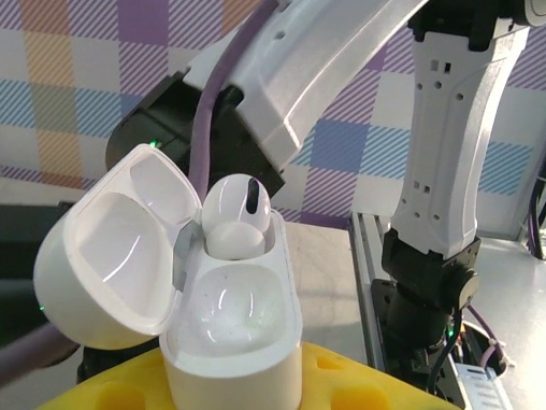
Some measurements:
How far away from the viewer does the case at (229, 366) sit in centimeters?
=> Around 5.3 cm
How far is point (512, 87) from me, looking through this camera in centimeters?
=> Around 67.6 cm
Depth order question: does point (402, 243) come after point (277, 246) going away from the camera?
=> Yes
Check which of point (263, 277) and point (476, 353) is farther from the camera.
=> Point (476, 353)
